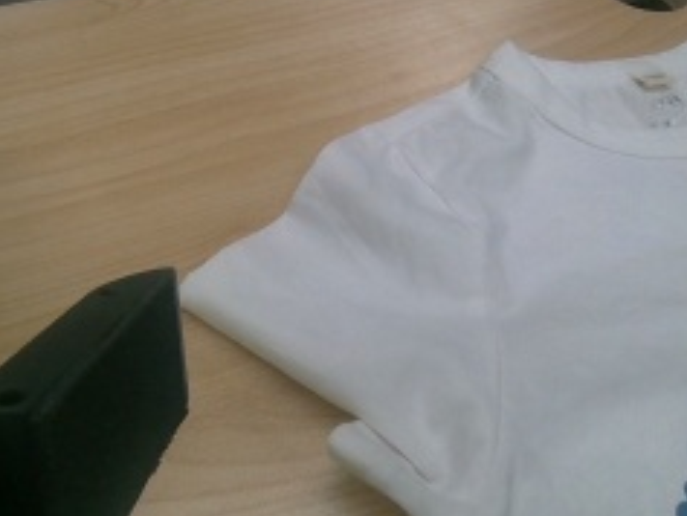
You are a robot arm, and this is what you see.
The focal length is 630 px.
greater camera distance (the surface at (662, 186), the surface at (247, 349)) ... surface at (662, 186)
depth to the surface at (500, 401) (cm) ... 18
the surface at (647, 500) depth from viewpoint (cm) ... 17
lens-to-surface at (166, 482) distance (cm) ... 18
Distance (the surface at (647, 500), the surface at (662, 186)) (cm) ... 13
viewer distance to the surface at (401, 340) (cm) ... 20
